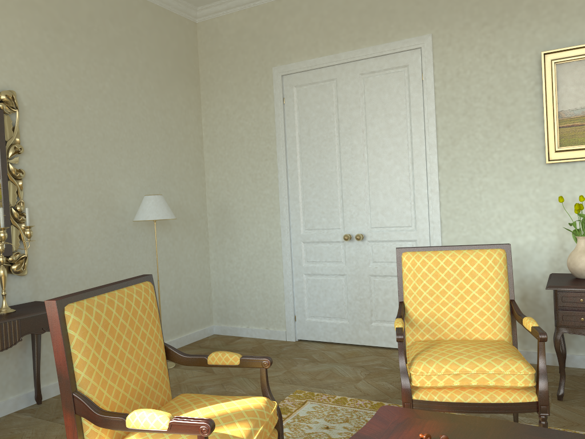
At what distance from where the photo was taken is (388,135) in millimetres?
4666

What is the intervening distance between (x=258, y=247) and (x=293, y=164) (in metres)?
0.96

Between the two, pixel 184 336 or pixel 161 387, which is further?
pixel 184 336

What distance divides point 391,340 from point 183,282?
2.20 metres

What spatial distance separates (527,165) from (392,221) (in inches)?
48.2

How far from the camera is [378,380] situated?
393cm

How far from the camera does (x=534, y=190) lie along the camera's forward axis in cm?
408

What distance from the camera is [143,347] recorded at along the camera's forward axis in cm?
214

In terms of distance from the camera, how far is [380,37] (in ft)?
15.2

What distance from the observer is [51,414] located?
3577 mm

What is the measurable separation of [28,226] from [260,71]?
2848mm

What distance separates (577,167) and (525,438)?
278cm

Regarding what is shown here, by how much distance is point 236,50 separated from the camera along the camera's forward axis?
213 inches

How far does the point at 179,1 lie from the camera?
17.3 feet

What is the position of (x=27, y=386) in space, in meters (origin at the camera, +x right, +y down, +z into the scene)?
(-1.98, 1.24, 3.78)

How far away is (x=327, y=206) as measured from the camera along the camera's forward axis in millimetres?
4994

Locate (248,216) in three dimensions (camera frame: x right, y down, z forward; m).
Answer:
(-0.48, -0.03, 5.44)

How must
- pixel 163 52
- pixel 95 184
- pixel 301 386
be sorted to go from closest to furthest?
pixel 301 386, pixel 95 184, pixel 163 52

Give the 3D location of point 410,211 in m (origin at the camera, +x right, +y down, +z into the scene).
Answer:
(1.07, -0.08, 4.60)

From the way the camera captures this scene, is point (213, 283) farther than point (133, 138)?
Yes

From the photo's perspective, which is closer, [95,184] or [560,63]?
[560,63]

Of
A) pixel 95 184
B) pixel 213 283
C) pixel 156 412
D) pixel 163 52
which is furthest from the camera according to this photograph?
pixel 213 283

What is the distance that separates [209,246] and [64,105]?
220 cm
